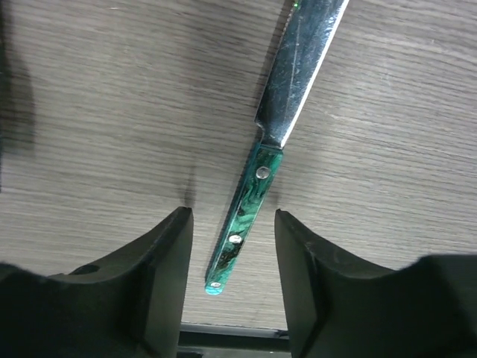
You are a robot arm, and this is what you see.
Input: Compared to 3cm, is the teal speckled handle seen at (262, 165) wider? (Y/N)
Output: N
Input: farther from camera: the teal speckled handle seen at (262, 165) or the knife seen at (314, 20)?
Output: the teal speckled handle
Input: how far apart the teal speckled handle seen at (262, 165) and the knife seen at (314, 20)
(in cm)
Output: roughly 6cm
